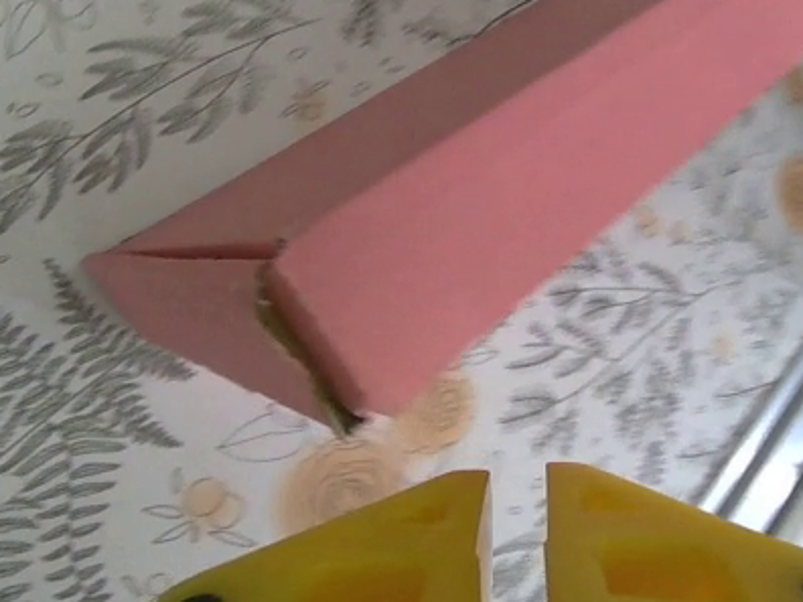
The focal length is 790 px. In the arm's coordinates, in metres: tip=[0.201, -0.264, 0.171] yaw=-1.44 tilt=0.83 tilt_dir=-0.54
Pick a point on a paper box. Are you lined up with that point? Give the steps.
Paper box: at (400, 228)
Going straight down, the gripper lands at: (199, 413)
Offset right in the image ≈ -0.005 m (measured parallel to the ground, though from here the point appears right of the landing spot)
Offset up in the image ≈ 0.035 m
Image right, in the arm's axes = (cos(yaw), sin(yaw)) = (cos(-1.44), sin(-1.44)) = (0.130, -0.991)
Image up, in the arm's axes = (-sin(yaw), cos(yaw)) = (0.991, 0.130)
Move = offset right × image right + offset up × image up = -0.005 × (0.130, -0.991) + 0.035 × (0.991, 0.130) = (0.034, 0.010) m
New position = tip + move = (0.201, -0.264) + (0.034, 0.010) = (0.235, -0.254) m
Distance to move = √(0.034² + 0.010²) = 0.035 m
Lined up (within 0.02 m)? 0.035 ≥ 0.02, so no
